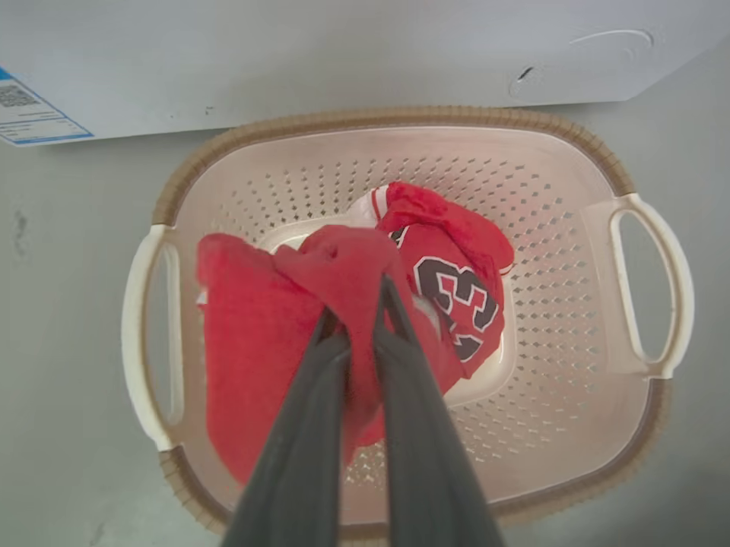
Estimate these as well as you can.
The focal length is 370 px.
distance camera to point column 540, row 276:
34.5 cm.
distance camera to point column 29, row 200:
36.6 cm.
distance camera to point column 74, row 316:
35.7 cm.
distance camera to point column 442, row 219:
30.7 cm.
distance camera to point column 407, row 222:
31.2 cm.
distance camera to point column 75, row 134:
34.2 cm.
